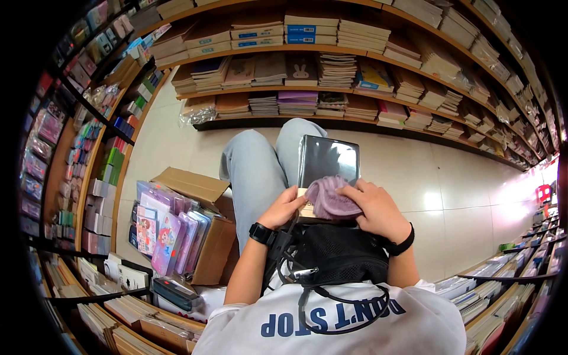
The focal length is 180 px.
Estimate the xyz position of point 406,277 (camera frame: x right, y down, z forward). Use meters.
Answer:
(0.227, 0.187, 0.288)

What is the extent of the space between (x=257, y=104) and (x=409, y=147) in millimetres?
971

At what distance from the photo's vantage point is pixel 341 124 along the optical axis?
3.195ft

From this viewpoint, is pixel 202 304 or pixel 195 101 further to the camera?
pixel 195 101

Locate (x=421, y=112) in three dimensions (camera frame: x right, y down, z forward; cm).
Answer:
(73.9, -44.0, 81.7)

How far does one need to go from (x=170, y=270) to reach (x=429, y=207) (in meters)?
1.364

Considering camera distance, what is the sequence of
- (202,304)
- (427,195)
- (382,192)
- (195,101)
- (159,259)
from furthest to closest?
1. (427,195)
2. (195,101)
3. (202,304)
4. (159,259)
5. (382,192)

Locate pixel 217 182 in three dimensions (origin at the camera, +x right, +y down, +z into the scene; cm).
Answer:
(-33.2, -1.8, 71.8)

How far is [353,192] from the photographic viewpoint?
1.075ft

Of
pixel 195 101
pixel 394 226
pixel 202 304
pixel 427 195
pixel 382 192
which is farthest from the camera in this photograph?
pixel 427 195

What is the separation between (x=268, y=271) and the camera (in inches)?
14.71

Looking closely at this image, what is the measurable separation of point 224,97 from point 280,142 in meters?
0.652

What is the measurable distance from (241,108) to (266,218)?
0.723m

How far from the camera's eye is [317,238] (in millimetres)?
354

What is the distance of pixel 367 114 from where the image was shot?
900mm

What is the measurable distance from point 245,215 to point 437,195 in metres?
1.184

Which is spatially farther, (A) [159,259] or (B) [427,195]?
(B) [427,195]

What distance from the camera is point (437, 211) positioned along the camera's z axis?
2.987 ft

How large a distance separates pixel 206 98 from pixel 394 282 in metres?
1.084

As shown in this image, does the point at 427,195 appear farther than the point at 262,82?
Yes

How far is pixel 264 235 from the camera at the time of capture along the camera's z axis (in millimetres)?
361

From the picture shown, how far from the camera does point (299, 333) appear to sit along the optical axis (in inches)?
7.46

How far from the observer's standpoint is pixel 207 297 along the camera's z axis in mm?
608
